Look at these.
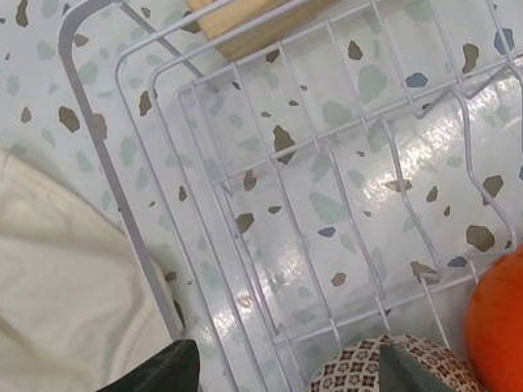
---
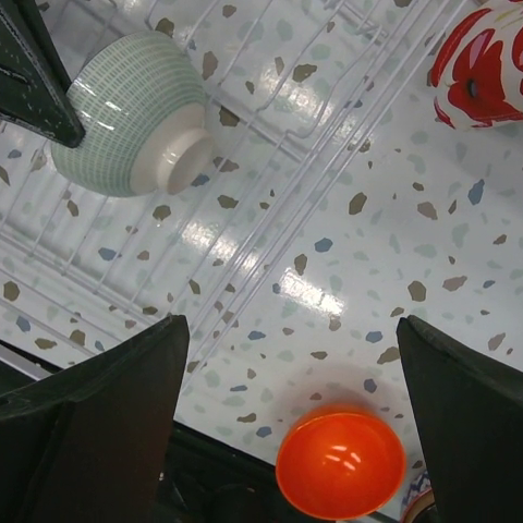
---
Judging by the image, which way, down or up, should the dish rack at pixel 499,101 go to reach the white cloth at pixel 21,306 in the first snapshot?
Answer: Down
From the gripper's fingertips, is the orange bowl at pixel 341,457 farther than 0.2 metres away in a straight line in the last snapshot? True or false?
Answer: True
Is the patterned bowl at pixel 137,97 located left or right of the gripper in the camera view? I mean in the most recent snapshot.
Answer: Left
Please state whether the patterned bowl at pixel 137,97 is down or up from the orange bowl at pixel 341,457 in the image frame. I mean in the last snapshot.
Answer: Up
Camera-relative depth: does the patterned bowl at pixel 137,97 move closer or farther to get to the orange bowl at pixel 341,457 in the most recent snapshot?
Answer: Farther
